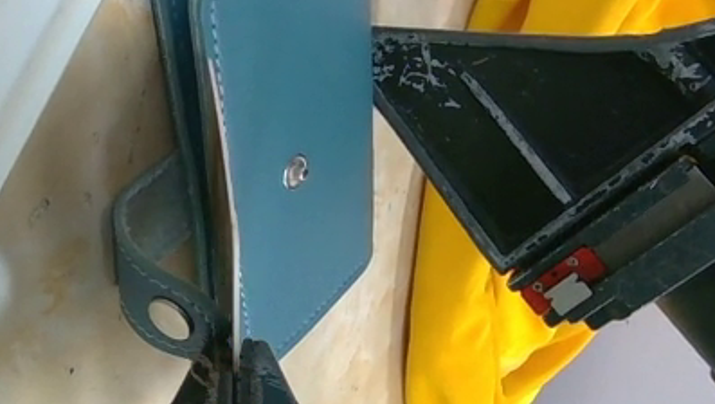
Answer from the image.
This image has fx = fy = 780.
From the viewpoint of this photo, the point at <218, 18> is 15 centimeters away.
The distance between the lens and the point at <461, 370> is 35 centimeters.
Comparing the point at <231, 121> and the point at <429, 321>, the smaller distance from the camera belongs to the point at <231, 121>.
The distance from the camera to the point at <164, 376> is 18 centimeters.
